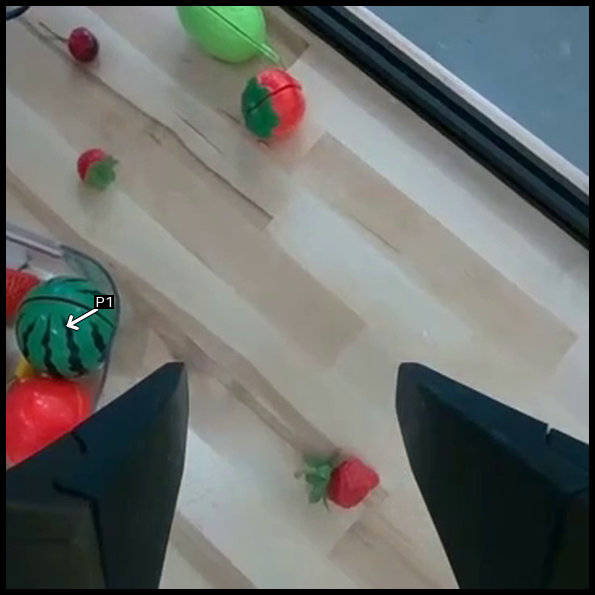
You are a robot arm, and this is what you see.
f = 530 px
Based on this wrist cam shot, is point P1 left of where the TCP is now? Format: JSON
{"value": true}
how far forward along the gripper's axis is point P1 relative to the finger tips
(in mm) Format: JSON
{"value_mm": 182}
